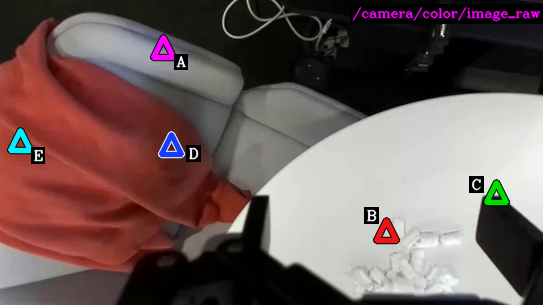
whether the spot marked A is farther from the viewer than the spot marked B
Yes.

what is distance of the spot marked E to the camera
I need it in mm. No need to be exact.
Around 613 millimetres.

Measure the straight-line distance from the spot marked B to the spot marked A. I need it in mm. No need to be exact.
The distance is about 460 millimetres.

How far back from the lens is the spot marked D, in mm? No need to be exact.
About 706 millimetres.

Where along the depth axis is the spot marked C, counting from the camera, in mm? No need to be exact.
516 millimetres, roughly.

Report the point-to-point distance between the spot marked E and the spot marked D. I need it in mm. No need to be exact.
Roughly 220 millimetres in a straight line.

